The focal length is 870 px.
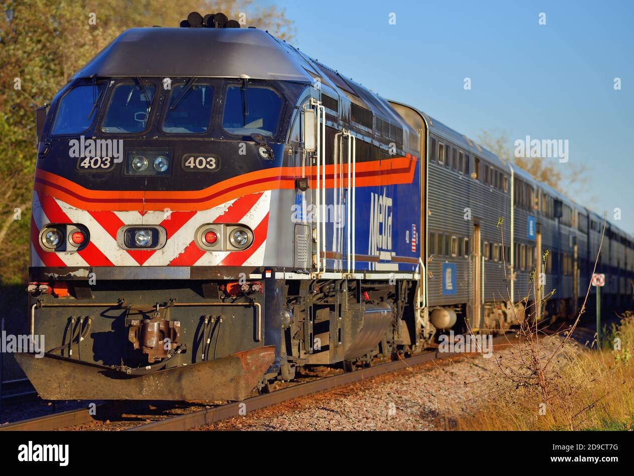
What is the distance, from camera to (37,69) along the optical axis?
25.5 metres

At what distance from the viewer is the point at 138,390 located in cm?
886

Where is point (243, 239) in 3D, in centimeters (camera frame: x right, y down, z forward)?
(-76, 1, 894)

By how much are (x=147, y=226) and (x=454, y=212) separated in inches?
430

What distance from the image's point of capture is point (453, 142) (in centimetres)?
1881

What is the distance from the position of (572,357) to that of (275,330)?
5.75 meters

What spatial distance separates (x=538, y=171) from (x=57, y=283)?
66.0 metres

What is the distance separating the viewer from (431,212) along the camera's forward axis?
55.5 feet

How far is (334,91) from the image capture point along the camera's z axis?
1120 centimetres

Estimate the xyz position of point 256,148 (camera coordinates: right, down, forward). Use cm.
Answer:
(-64, -94, 916)

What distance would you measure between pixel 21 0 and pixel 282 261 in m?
20.4

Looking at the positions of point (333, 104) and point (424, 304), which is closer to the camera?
point (333, 104)

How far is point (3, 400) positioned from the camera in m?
12.1

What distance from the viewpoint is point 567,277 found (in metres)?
30.8

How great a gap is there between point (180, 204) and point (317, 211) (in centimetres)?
210

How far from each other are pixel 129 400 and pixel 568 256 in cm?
2380

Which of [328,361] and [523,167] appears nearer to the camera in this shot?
[328,361]

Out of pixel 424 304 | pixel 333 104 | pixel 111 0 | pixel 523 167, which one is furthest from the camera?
pixel 523 167

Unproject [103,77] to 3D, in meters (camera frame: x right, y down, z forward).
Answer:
(-2.39, -1.79, 9.66)

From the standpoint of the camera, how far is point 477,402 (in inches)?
448

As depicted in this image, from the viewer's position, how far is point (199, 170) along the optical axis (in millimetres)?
8986

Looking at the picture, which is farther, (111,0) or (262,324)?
(111,0)
